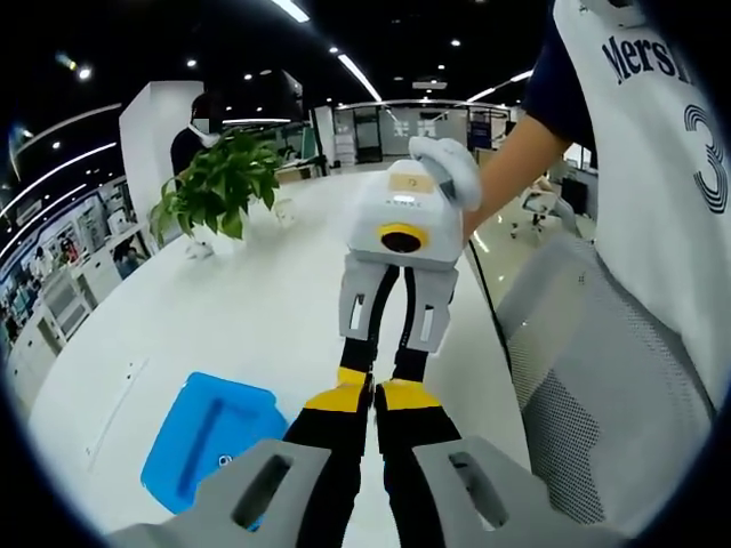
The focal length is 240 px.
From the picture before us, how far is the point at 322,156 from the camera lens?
1.65 m

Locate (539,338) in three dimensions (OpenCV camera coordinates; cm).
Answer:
(22.0, 8.2, 24.8)

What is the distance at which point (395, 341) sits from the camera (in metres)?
0.31

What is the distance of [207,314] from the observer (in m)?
0.39

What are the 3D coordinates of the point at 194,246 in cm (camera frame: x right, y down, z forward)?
(-55.5, -9.3, 61.5)

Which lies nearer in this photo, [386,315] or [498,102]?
[386,315]

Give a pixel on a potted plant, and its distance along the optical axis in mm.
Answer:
(218, 188), 422 mm

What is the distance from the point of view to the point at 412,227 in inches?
5.00

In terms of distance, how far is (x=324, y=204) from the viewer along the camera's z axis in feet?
3.05

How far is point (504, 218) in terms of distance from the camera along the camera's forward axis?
8.760ft

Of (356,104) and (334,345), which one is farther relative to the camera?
(356,104)

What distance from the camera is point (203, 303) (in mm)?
419

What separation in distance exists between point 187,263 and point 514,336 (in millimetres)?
858

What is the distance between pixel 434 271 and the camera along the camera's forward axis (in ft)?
0.58

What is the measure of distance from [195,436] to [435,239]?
1.054 ft

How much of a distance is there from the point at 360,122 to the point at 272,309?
6492mm

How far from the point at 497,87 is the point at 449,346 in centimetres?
617.4

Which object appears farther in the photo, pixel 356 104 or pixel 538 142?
pixel 356 104

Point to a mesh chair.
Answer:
[594,389]
